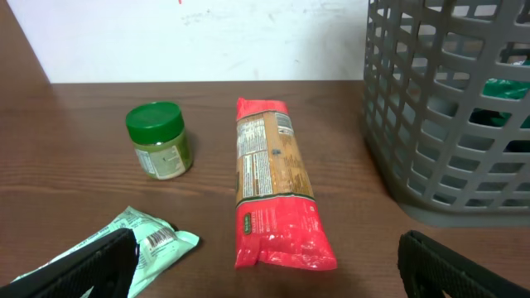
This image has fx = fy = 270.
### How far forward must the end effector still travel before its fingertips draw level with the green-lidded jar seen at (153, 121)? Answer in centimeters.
~22.7 cm.

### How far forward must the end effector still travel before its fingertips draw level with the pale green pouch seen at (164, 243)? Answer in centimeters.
~10.7 cm.

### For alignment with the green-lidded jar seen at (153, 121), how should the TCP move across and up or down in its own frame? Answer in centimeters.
13.3 cm to the left; 3.7 cm down.

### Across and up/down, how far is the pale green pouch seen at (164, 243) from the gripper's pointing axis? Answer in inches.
3.6 in to the left; 4.3 in down.

